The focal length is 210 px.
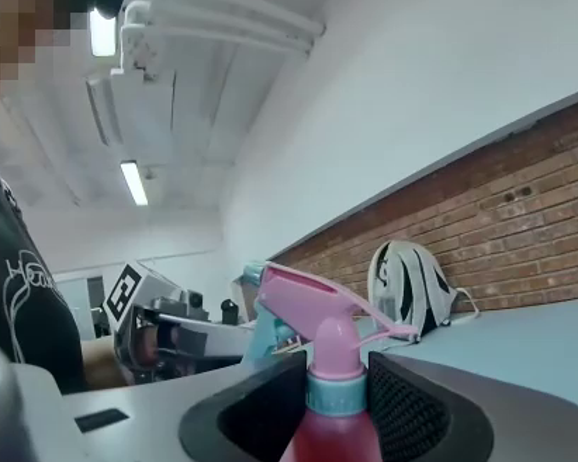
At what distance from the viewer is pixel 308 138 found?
1.517m

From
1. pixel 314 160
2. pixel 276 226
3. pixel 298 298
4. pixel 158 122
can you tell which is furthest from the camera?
pixel 158 122

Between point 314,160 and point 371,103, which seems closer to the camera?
point 371,103

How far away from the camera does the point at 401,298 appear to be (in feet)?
2.201

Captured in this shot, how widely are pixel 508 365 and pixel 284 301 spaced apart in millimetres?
619

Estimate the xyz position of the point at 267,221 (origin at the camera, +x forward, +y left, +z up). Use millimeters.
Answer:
(2257, 220, 103)

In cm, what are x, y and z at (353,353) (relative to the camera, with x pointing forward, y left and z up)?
(8.7, -2.9, -5.8)

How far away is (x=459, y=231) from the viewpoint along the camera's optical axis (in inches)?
29.01

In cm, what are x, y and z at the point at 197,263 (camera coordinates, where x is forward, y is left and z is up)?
(409.8, 178.5, -59.6)

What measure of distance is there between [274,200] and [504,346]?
1.965 m

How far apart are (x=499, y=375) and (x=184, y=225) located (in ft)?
15.520

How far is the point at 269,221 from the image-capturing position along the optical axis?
7.279ft

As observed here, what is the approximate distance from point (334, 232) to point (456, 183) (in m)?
0.915

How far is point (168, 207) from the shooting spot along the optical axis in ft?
13.774

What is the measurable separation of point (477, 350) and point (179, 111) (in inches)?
120.54

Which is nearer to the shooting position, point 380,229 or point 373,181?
point 373,181

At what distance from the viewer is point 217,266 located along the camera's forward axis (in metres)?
4.204

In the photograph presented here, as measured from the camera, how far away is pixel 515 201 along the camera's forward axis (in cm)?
51.8

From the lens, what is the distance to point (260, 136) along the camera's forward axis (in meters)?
2.326

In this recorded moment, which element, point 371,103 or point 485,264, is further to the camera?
point 371,103

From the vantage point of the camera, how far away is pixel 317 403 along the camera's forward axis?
0.269 ft

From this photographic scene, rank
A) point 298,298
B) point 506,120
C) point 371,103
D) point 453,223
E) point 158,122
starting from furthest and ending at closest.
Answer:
point 158,122 → point 371,103 → point 453,223 → point 506,120 → point 298,298

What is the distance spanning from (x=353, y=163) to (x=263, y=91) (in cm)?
168.2
